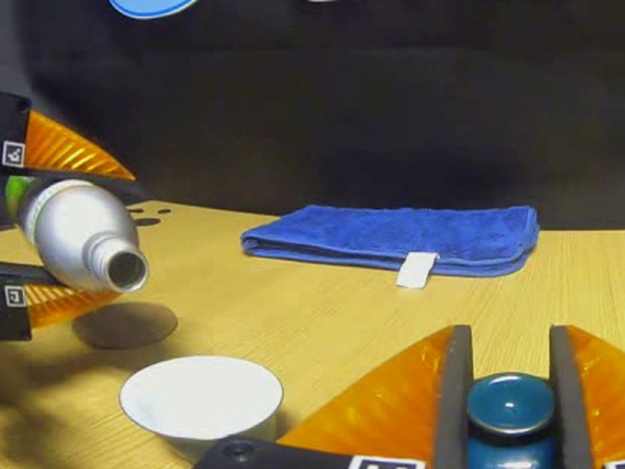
From the viewpoint of this photo, the spot at pixel (258,41) is 0.697 m away.
Between the spot at pixel (499,313) and the spot at pixel (386,22), the lens is nearest to the spot at pixel (499,313).
The spot at pixel (502,424) appears at a camera distance of 0.104 m.
Seen from the camera, the spot at pixel (571,313) lies at a depth of 0.376 m.
The real-world distance between the spot at pixel (328,2) and the spot at pixel (499,313) is approximately 0.517 m.
